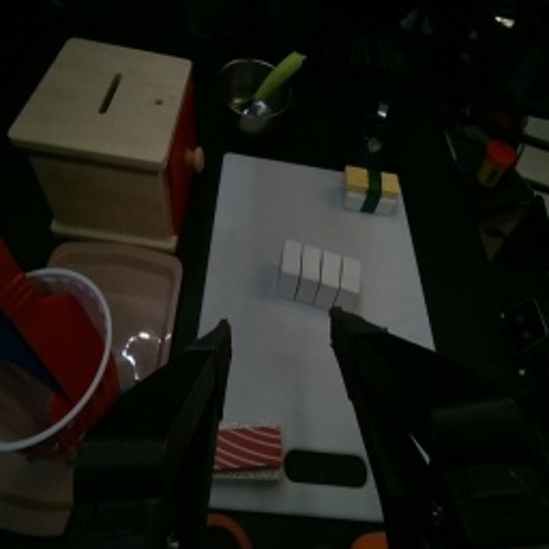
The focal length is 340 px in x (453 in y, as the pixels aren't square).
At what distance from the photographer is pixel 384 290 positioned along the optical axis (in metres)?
0.428

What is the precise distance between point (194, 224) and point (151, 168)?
111mm

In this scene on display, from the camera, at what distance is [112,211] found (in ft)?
1.229

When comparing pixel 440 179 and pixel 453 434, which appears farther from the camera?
pixel 440 179

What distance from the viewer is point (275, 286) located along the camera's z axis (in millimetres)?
407

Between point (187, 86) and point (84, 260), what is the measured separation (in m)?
0.194

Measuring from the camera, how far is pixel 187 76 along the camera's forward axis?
1.300 ft

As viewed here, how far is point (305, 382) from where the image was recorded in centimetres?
35.7

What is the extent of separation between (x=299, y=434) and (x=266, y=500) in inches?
2.20

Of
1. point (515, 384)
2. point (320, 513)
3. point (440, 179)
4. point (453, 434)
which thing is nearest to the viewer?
point (453, 434)

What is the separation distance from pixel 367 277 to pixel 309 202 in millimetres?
116

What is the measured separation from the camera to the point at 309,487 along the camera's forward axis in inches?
12.23

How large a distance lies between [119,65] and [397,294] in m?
0.396

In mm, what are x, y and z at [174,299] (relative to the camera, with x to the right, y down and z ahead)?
(-111, 18, 372)

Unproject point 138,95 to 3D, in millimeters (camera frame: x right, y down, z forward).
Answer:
(-150, -150, 366)

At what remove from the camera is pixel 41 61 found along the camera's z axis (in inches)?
21.30

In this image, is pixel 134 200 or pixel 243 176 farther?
pixel 243 176

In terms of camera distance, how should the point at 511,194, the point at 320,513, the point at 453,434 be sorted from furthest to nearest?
the point at 511,194 > the point at 320,513 > the point at 453,434

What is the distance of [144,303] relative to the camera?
1.230ft

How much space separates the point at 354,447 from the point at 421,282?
0.201 meters

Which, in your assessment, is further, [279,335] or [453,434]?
[279,335]

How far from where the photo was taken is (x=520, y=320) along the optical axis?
0.389 meters

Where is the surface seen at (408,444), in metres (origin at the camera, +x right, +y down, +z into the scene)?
(0.044, 0.041, 0.109)
